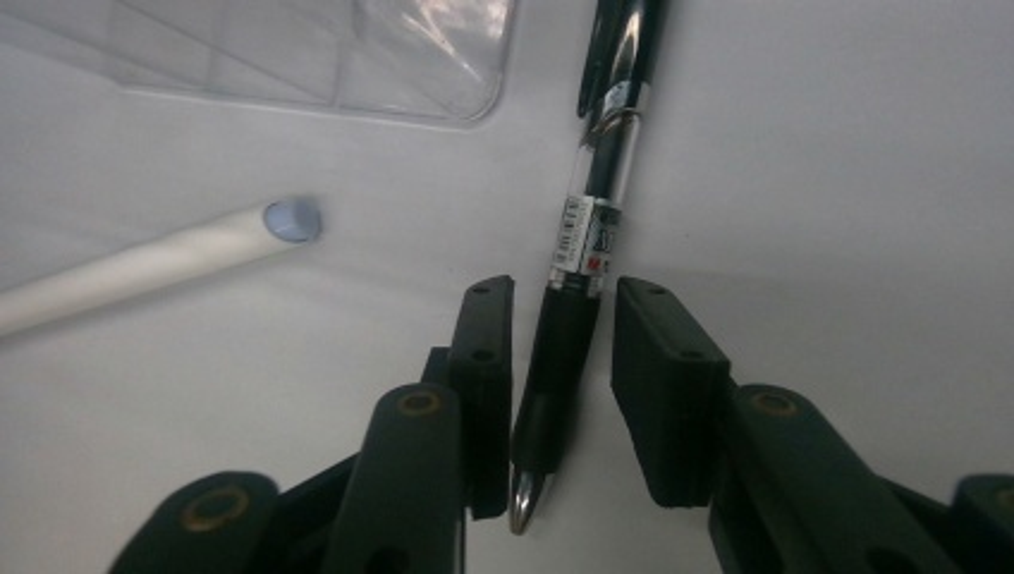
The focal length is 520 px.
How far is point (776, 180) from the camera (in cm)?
10.2
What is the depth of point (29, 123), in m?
0.168
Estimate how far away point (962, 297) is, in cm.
9.3
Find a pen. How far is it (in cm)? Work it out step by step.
Pixel: (634, 37)
Endpoints: (553, 259), (605, 269)
Size in pixels = sqrt((605 - 553)^2 + (269 - 259)^2) = 53 px
Physical size ≈ 1.1 cm
Depth = focal length * physical size / size in pixels = 520 * 1.1 / 53 = 10.8 cm
